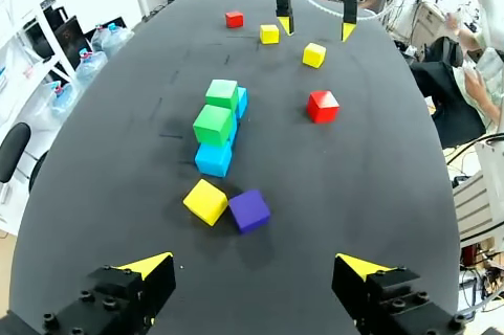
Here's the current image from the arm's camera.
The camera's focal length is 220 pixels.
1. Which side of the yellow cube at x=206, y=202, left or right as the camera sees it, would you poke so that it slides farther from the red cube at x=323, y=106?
right
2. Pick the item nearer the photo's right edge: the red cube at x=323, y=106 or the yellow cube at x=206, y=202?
the red cube
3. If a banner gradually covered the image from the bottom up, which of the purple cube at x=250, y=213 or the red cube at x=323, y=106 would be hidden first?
the purple cube
